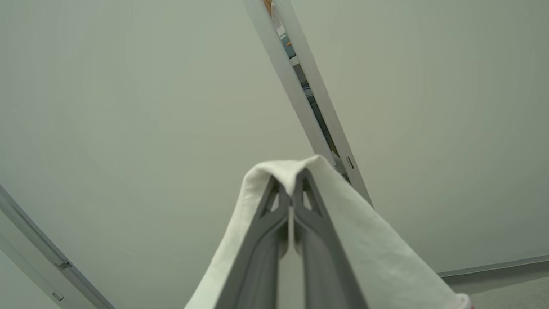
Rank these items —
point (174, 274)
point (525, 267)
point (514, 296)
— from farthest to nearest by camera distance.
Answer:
point (174, 274) > point (525, 267) > point (514, 296)

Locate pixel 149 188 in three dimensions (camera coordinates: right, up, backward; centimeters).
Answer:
(-36.6, -9.9, -81.7)

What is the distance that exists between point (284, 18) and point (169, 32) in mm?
267

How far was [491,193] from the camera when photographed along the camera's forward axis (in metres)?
0.644

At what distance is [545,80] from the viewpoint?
534 mm

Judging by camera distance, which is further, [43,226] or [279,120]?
[43,226]

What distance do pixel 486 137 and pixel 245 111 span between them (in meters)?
0.556

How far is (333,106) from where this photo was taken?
0.636 metres

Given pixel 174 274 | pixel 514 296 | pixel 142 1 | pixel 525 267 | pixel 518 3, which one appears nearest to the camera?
pixel 514 296

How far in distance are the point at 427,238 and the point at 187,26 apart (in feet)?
2.628

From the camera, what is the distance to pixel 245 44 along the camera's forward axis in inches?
24.29

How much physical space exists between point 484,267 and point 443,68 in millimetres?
562

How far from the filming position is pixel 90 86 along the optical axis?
72.0 centimetres

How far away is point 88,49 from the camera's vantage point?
68.0 cm

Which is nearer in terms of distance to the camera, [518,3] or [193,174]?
[518,3]

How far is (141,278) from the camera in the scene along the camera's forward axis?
0.964 metres

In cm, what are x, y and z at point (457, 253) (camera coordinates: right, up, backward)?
(49.5, -26.9, -72.6)

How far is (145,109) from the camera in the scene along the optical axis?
723mm

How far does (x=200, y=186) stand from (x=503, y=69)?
2.516ft

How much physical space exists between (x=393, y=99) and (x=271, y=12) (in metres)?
0.326

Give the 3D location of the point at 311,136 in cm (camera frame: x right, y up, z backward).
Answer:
(9.0, 4.4, -67.7)

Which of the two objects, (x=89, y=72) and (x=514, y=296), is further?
(x=89, y=72)

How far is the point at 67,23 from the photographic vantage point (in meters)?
0.660
